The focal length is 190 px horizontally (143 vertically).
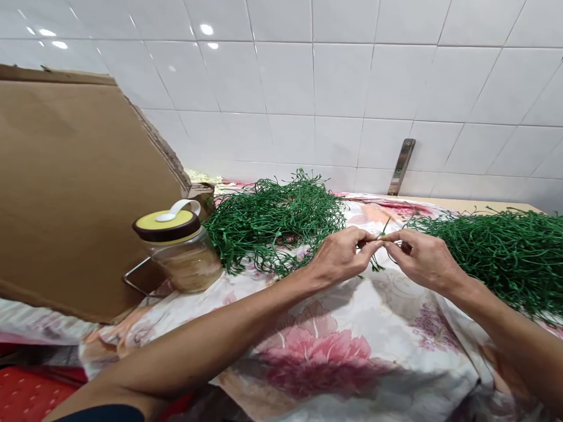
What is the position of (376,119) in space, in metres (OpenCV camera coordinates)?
(0.276, -0.357, 0.503)

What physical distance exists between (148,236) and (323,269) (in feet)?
0.742

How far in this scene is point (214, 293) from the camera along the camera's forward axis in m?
0.365

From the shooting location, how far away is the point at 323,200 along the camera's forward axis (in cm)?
49.3

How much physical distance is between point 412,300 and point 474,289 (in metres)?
0.119

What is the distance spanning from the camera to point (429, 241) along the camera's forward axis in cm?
21.5

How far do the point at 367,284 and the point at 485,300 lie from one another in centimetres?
17.6

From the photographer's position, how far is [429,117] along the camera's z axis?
1.460 feet

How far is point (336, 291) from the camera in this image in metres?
0.317

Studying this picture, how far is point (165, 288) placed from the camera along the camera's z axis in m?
0.418

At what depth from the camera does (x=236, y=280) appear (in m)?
0.389

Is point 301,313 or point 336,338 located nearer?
point 336,338

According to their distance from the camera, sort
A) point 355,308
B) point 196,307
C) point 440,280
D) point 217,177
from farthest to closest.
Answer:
point 217,177, point 196,307, point 355,308, point 440,280

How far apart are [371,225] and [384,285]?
0.689 ft

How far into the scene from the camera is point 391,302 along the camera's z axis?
0.277 meters

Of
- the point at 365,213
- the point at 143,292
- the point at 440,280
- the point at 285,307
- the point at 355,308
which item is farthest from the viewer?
the point at 365,213

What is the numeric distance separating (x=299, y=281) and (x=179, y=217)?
197mm

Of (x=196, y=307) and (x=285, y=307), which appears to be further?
(x=196, y=307)

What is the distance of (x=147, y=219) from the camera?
0.303m

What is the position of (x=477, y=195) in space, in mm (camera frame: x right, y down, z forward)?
(733, -78, 538)

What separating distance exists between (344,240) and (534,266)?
334 millimetres

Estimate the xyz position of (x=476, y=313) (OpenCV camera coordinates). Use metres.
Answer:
(0.228, 0.164, 0.169)

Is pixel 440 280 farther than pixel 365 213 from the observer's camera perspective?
No
